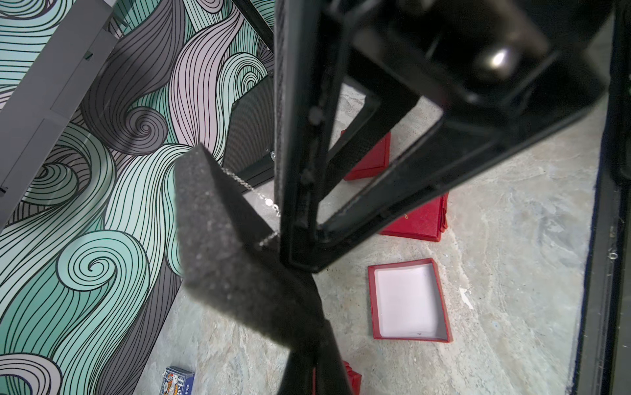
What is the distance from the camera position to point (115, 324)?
54.8cm

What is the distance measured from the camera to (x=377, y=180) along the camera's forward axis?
63 mm

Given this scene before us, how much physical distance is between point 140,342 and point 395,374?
66.6 cm

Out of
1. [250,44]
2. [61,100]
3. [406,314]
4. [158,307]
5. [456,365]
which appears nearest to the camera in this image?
[456,365]

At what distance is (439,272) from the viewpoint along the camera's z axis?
27.7 cm

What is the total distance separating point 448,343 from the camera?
0.815 feet

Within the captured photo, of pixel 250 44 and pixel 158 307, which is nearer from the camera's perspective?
pixel 158 307

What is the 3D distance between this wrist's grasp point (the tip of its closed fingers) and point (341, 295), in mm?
262

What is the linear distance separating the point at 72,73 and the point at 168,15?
0.29 metres

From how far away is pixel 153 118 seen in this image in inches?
21.68

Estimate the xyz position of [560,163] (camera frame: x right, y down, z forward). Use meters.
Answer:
(0.279, -0.040, 0.247)

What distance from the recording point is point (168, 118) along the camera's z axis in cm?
57.2

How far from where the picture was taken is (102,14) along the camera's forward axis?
0.39 meters

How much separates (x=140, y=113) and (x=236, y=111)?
0.750 ft

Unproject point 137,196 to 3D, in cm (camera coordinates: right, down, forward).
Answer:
(-43.0, -1.2, 54.8)

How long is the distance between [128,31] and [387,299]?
0.73 metres

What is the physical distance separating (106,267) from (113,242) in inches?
2.20

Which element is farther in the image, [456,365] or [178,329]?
[178,329]

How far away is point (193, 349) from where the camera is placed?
1.607 feet

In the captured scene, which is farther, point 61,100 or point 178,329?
point 178,329

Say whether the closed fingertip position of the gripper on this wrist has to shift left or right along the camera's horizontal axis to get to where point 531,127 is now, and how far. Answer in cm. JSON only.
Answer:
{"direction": "right", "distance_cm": 5.1}

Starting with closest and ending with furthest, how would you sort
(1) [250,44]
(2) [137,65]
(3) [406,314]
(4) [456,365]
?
(4) [456,365]
(3) [406,314]
(2) [137,65]
(1) [250,44]

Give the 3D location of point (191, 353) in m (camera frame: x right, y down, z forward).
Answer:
(-0.264, 0.314, 0.488)

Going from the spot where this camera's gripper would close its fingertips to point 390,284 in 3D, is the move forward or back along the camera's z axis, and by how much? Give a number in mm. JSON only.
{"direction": "forward", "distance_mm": 210}

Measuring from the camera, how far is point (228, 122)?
0.69 metres

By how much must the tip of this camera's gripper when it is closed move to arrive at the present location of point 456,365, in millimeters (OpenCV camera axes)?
(157, 115, 143)

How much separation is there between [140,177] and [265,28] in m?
0.55
